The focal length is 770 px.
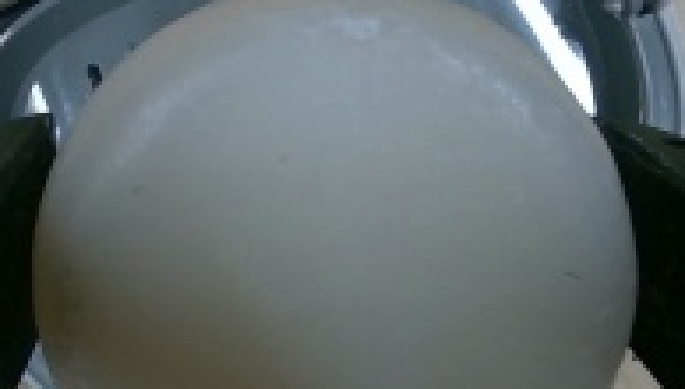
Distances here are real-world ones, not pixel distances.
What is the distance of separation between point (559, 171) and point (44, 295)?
5.6 cm

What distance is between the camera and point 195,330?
0.263 ft

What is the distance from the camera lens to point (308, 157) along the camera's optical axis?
2.97 inches

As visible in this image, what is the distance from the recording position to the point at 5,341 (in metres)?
0.078

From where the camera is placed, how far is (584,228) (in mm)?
83

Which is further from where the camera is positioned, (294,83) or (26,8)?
(26,8)

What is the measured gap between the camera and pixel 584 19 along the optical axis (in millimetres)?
150

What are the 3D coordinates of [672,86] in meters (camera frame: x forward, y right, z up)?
(0.147, 0.060, 0.020)

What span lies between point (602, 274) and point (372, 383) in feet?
0.087

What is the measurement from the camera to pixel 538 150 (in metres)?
0.079

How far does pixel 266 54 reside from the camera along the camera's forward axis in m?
0.074

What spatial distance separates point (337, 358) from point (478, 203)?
0.85 inches

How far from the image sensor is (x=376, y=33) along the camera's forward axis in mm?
75

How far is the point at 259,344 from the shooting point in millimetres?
81

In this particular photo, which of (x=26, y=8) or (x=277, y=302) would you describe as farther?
(x=26, y=8)

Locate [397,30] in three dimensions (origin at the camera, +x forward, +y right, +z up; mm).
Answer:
(75, 5, 16)

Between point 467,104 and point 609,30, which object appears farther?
point 609,30

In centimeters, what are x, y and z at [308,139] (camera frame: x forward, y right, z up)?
(7.5, -0.3, 0.5)
